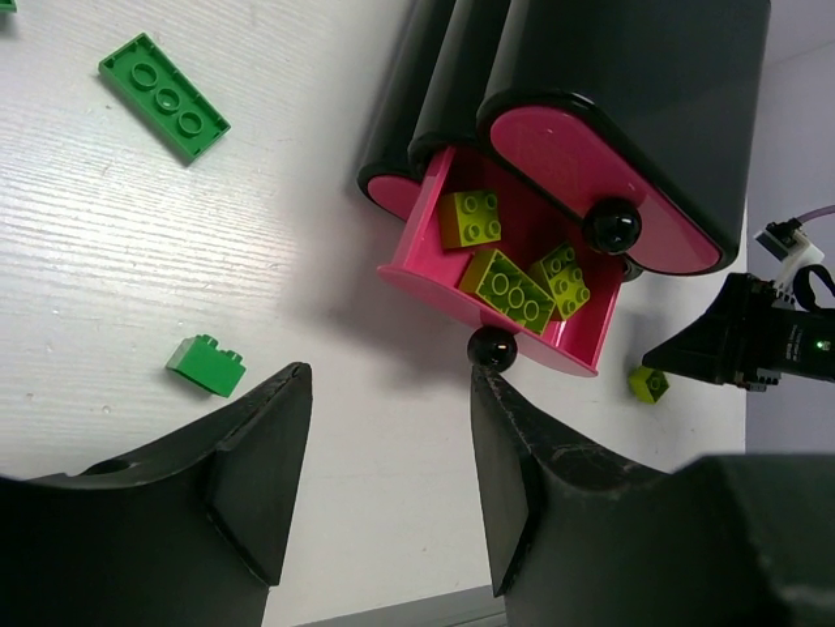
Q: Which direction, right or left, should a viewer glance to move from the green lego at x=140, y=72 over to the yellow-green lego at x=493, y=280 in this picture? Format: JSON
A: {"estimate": "right"}
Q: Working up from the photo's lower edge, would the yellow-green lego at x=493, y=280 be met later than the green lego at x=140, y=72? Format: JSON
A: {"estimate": "no"}
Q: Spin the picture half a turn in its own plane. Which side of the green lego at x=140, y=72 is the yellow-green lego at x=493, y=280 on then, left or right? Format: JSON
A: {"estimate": "left"}
